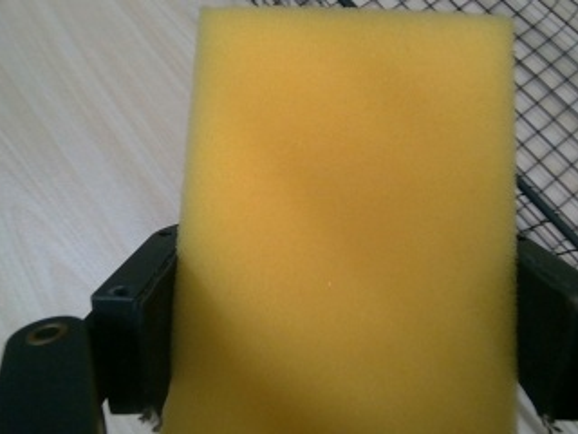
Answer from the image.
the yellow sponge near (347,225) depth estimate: 74 millimeters
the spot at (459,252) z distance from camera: 74 millimeters
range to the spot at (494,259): 74 millimeters
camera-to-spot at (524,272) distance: 75 millimeters
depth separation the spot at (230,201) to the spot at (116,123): 163 millimeters
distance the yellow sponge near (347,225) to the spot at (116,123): 209 millimeters
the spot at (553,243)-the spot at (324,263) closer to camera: the spot at (324,263)
